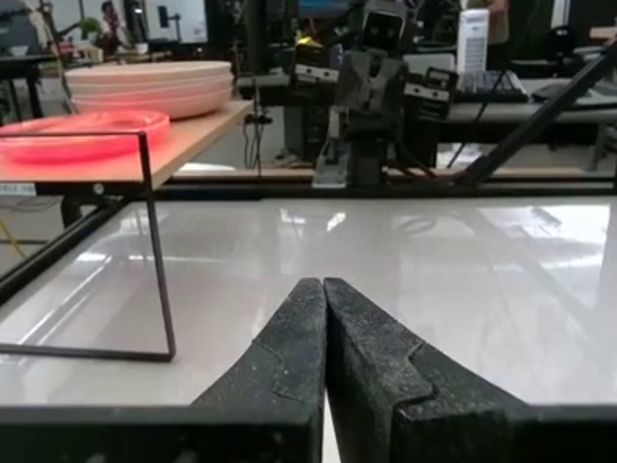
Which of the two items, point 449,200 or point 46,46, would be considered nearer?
point 449,200

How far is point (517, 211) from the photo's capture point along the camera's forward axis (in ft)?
2.219

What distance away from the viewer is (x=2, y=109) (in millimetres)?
3491

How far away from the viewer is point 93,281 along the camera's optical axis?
52.2cm

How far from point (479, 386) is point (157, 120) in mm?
445

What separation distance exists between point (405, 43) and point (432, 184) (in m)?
0.237

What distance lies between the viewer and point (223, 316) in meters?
0.452

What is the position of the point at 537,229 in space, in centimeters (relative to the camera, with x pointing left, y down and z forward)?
(-26.8, -0.2, 61.4)

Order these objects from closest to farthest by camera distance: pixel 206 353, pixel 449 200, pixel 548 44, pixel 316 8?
pixel 206 353
pixel 449 200
pixel 316 8
pixel 548 44

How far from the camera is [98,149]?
39.4 cm

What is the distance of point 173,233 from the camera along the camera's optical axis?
2.121 ft

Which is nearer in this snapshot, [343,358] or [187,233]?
[343,358]

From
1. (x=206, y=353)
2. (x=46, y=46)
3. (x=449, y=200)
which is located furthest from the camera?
(x=46, y=46)

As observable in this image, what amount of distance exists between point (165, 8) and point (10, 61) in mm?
1155

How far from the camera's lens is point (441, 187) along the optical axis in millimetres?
747

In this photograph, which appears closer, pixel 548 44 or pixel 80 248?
pixel 80 248

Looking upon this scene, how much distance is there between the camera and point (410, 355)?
72 millimetres

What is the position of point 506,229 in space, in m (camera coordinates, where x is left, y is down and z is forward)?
(-0.234, -0.002, 0.618)

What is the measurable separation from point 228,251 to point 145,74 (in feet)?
0.703

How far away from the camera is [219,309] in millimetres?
461

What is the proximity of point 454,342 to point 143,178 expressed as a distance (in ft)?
0.867

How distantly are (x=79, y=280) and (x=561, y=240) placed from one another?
1.733 ft

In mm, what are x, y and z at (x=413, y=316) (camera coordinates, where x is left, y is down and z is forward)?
(-89, 72, 443)
